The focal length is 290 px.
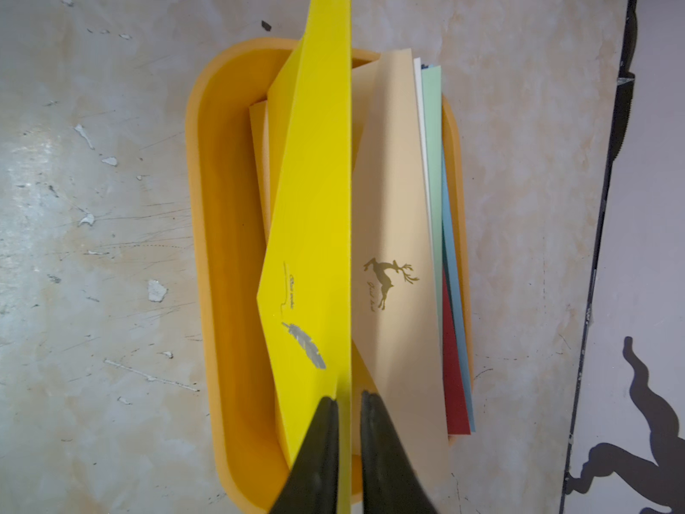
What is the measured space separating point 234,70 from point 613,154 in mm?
475

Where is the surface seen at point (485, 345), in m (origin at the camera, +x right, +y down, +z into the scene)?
(0.145, 0.083, 0.291)

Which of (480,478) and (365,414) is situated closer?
(365,414)

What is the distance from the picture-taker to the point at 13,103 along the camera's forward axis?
165 mm

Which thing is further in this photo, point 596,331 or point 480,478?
point 596,331

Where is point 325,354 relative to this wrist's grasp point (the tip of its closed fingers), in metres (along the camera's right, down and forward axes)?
(-0.009, -0.015, 0.010)

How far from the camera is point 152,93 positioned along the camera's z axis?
18.7 cm

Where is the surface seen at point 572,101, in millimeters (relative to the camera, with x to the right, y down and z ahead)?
(267, -168, 322)

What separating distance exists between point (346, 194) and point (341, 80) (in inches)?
1.39

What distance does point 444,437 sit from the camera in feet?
0.558

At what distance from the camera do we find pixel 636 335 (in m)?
0.333

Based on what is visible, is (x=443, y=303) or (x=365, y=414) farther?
(x=443, y=303)

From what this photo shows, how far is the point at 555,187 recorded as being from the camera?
317 mm

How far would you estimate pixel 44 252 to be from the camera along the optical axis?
173 mm

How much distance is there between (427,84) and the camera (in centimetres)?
15.4

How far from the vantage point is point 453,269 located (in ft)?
0.596

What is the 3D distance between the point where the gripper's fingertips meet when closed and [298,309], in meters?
0.045

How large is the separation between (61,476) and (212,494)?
3.50 inches

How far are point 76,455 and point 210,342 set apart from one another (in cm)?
12.8

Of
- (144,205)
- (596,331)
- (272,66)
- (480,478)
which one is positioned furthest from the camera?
(596,331)

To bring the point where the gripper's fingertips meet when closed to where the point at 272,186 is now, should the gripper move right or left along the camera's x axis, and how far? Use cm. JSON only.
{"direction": "left", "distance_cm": 4.8}

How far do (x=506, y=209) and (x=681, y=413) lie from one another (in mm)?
269

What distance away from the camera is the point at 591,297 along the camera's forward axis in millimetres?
366

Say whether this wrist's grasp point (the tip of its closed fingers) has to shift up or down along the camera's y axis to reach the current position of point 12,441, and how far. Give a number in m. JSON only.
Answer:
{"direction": "down", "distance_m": 0.051}

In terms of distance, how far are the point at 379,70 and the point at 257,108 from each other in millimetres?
85

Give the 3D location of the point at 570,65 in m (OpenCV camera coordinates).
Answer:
(0.263, -0.205, 0.318)

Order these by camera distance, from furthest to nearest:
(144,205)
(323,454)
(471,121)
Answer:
(471,121)
(144,205)
(323,454)
